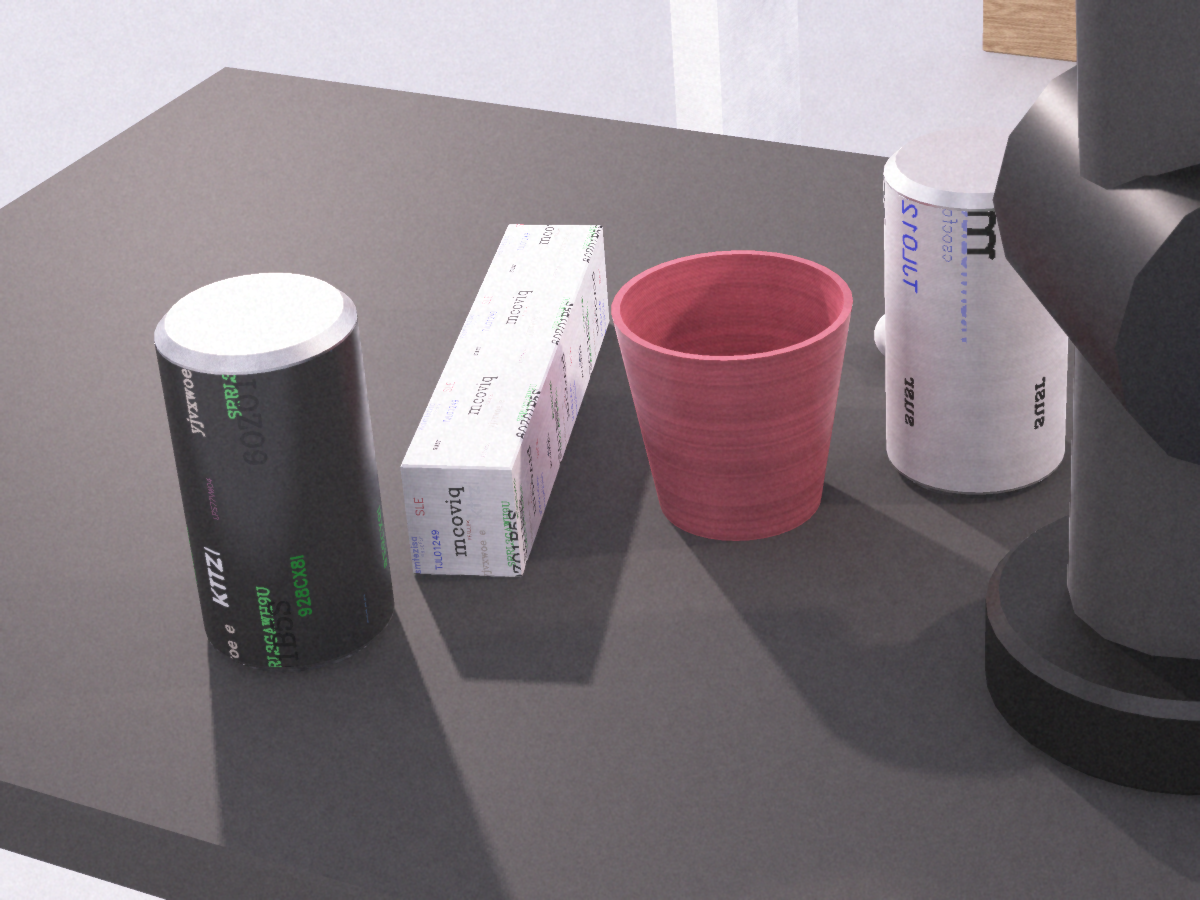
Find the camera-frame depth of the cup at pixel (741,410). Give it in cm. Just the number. 86.5
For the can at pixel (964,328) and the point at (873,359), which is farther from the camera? point at (873,359)
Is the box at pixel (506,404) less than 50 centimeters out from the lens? no
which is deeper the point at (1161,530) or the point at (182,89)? point at (182,89)
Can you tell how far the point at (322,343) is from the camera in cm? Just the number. 79.7
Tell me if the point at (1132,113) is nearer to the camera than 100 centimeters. yes
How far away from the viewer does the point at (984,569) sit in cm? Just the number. 87.6
